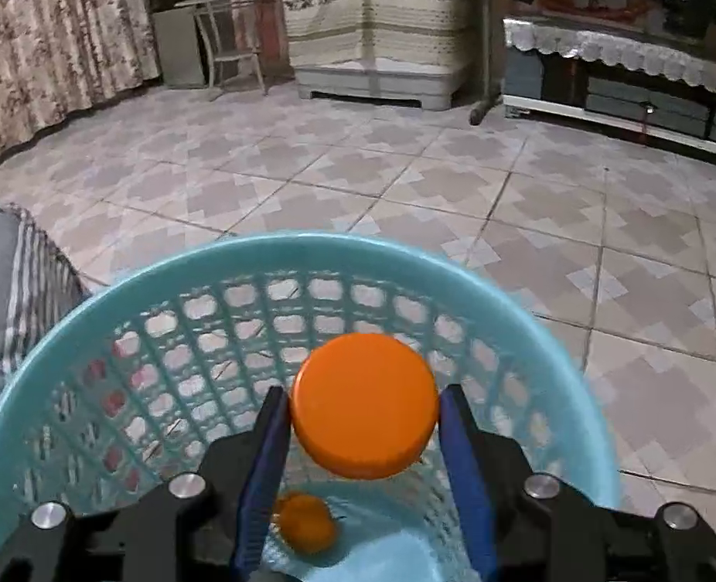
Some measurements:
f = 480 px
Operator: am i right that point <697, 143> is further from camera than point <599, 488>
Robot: yes
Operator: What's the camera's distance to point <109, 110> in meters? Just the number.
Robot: 2.40
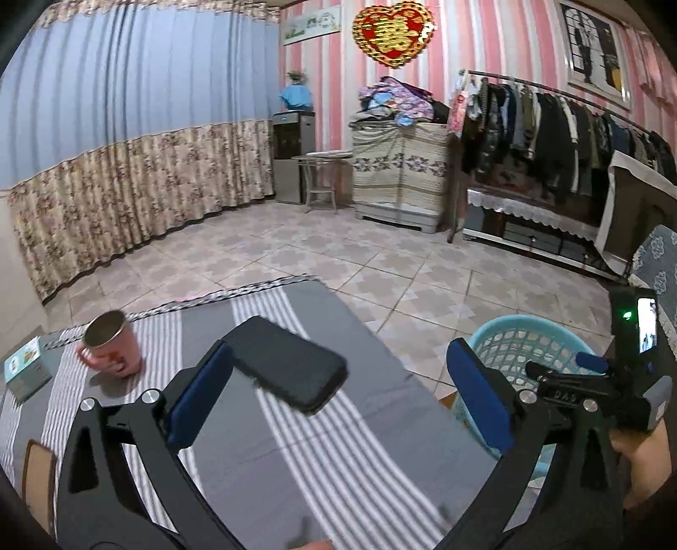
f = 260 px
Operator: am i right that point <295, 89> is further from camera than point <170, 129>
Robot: yes
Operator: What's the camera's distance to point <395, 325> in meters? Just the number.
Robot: 1.07
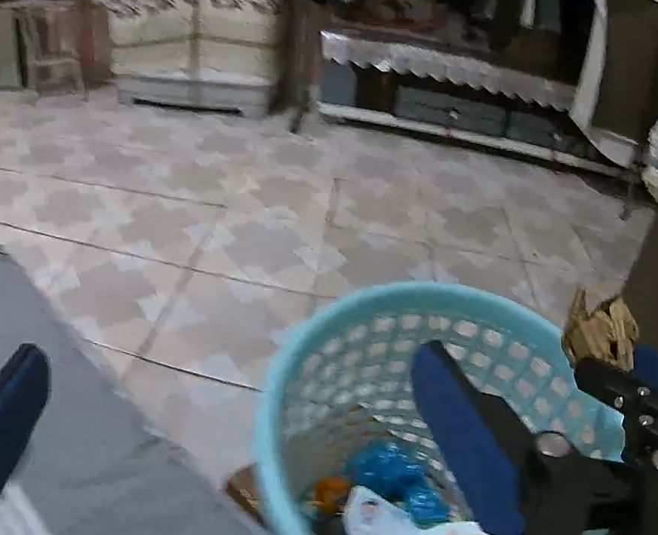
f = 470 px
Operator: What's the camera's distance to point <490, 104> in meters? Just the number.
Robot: 1.89
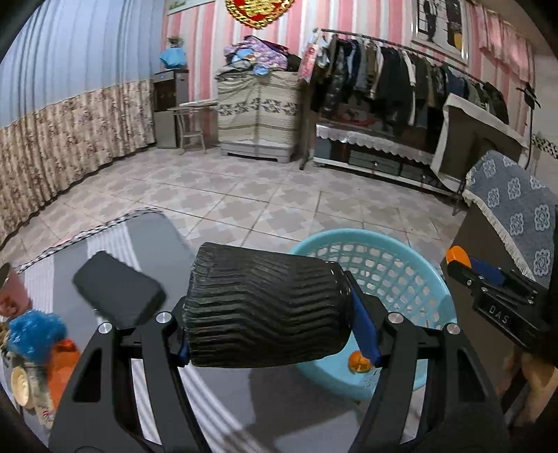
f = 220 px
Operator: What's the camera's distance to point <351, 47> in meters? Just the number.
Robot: 1.27
